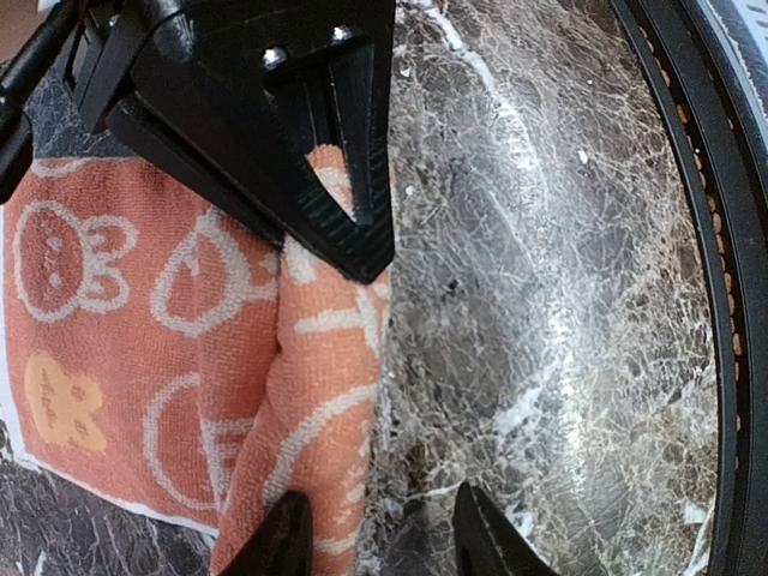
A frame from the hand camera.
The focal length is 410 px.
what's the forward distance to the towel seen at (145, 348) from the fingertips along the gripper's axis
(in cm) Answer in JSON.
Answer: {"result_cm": 4.2}
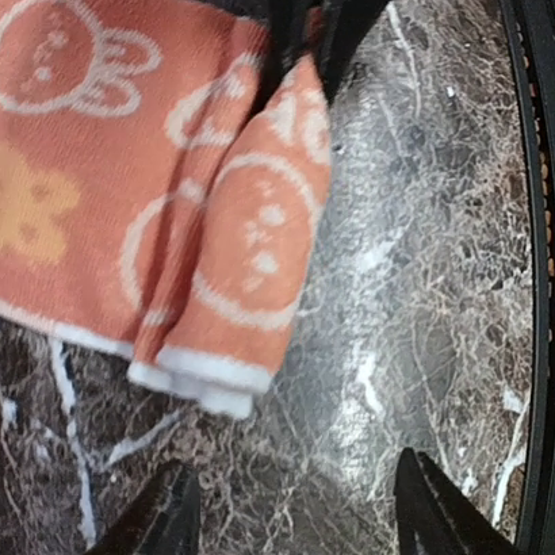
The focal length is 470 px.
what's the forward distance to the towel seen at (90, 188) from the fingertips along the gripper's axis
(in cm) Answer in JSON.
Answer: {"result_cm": 7.7}
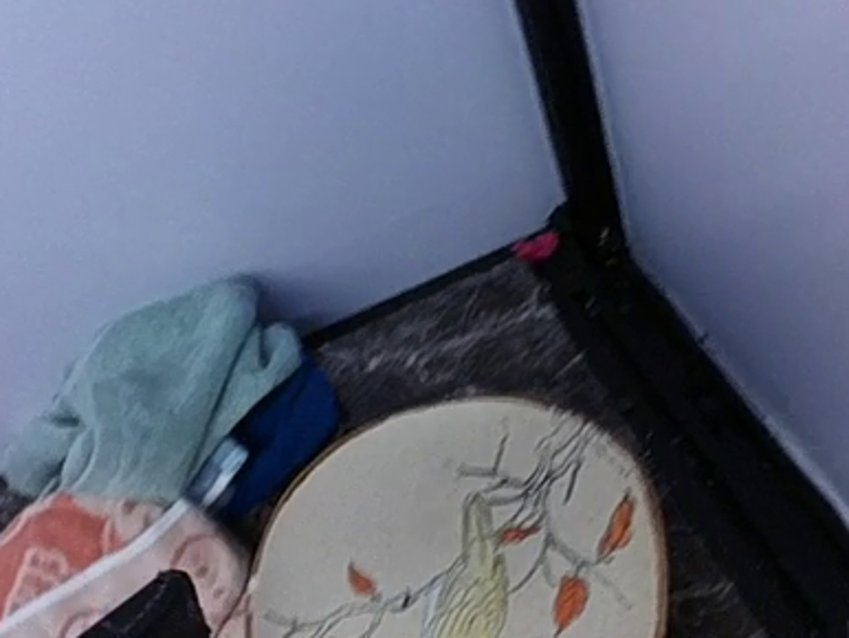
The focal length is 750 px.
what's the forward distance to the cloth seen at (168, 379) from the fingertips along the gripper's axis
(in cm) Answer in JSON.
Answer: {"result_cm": 23.2}
